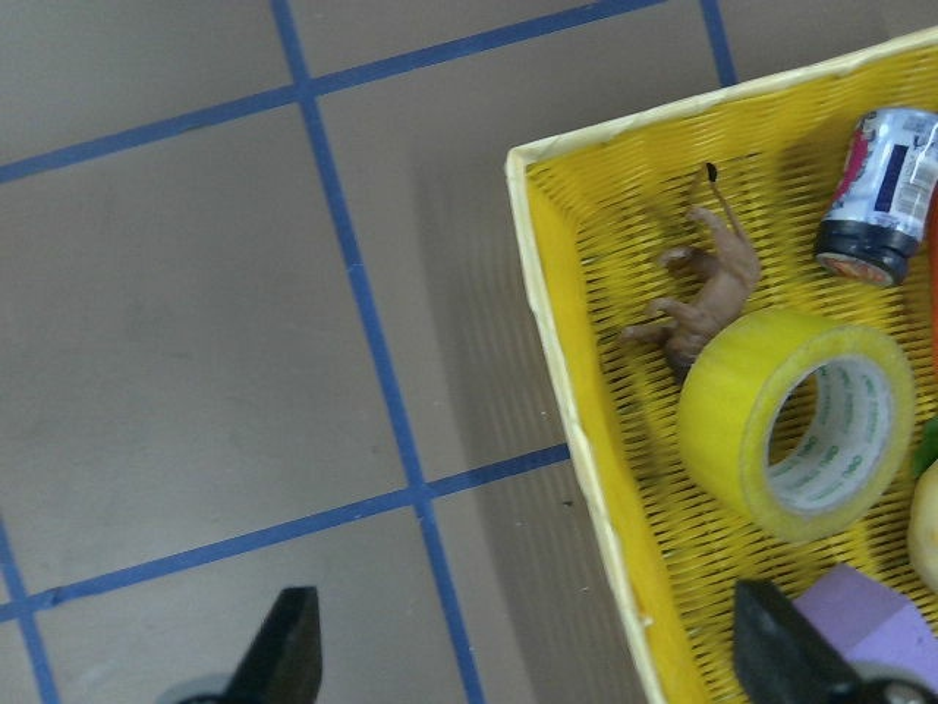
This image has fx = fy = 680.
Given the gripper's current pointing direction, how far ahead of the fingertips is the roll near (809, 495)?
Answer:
Roughly 19.0 centimetres.
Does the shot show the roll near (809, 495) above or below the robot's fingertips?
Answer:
Above.
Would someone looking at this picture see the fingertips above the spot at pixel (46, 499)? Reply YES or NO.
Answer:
NO.
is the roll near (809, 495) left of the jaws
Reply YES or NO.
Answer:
NO.
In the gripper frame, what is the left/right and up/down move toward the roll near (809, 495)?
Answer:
Right: 16.3 centimetres / down: 3.4 centimetres.
